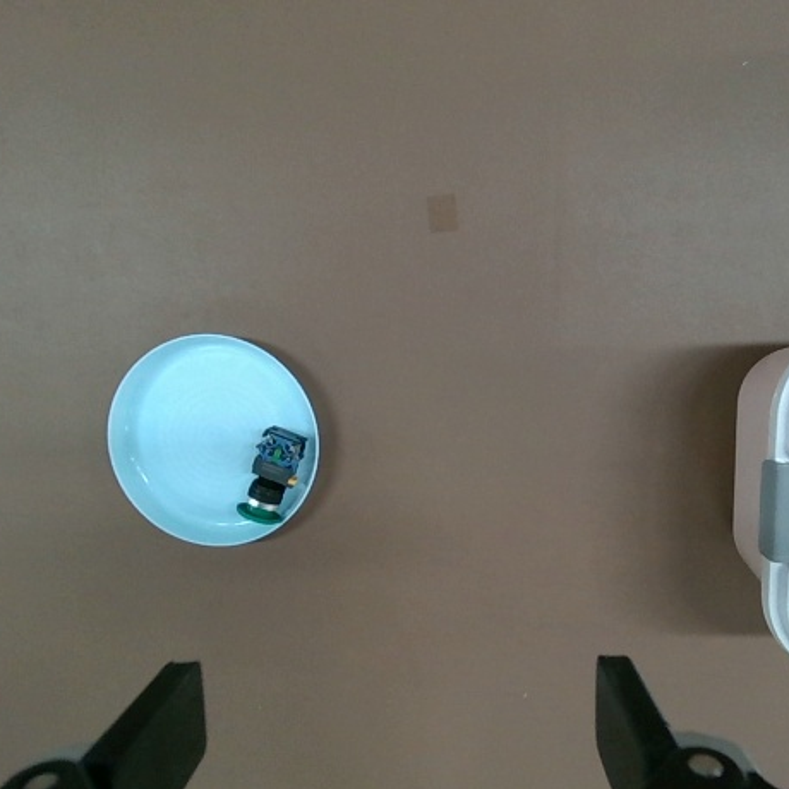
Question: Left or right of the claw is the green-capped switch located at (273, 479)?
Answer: Looks like left.

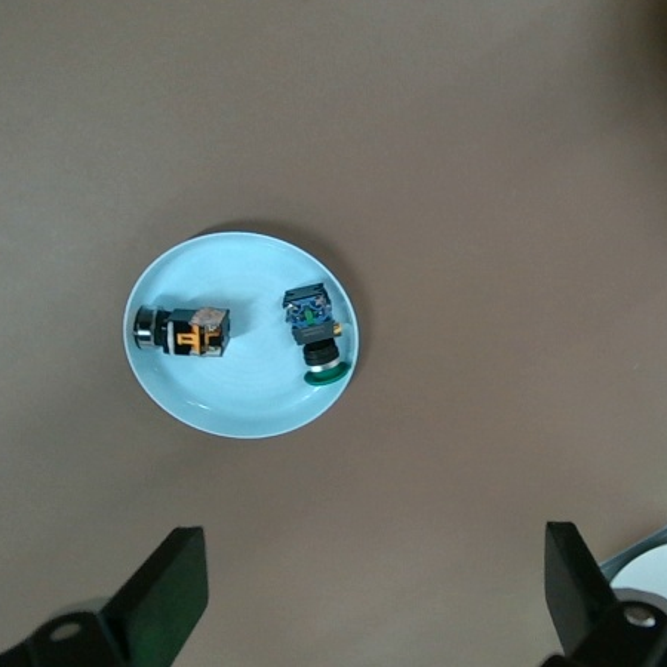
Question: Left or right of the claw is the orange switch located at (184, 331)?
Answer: Looks like left.

